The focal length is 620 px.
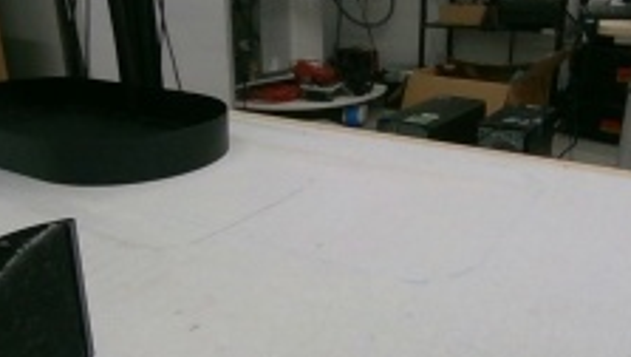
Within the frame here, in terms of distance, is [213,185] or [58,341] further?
[213,185]

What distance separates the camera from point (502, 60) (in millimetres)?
3131

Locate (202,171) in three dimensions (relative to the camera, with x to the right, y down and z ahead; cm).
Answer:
(-7.8, -0.4, 42.6)

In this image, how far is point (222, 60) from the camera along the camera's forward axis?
2797 mm

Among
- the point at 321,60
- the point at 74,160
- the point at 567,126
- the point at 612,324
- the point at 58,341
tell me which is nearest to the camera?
the point at 58,341

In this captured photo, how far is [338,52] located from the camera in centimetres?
347.8

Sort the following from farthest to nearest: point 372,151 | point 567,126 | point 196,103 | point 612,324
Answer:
point 567,126
point 196,103
point 372,151
point 612,324

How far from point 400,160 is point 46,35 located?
85.81 inches

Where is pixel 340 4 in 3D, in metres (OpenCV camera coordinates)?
(0.148, -1.000, 3.622)

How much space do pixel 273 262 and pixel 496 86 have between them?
2.360 meters

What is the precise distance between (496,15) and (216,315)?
2958mm

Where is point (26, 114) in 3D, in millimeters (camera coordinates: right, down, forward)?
(-274, -60, 586)

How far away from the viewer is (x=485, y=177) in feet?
1.314

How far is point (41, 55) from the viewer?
7.654 feet

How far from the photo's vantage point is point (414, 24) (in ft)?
11.353

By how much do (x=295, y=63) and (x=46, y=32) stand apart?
137.4cm

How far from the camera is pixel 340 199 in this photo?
0.371m

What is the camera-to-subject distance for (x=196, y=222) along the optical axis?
0.342m

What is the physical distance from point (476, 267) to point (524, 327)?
1.99 inches

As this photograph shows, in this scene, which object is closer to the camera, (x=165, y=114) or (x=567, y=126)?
(x=165, y=114)

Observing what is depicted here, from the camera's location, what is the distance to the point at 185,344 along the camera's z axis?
23.2cm

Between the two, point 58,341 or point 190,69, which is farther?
point 190,69

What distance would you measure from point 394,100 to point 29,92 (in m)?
2.782
